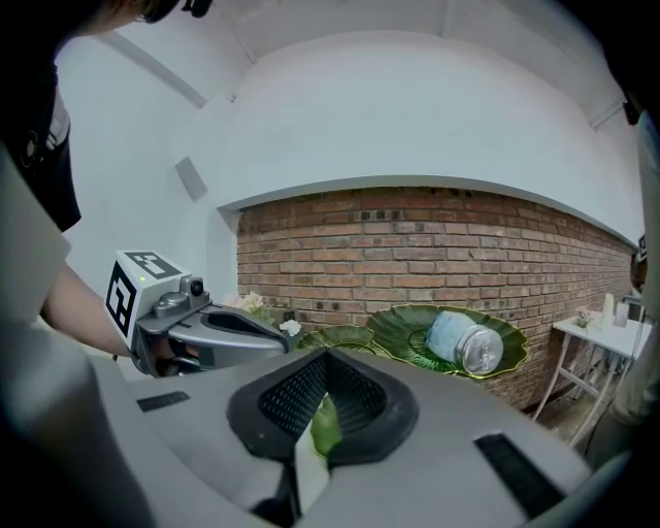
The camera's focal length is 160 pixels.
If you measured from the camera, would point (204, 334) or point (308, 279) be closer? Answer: point (204, 334)
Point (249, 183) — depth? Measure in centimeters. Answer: 62.6
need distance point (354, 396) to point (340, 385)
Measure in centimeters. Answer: 1.5
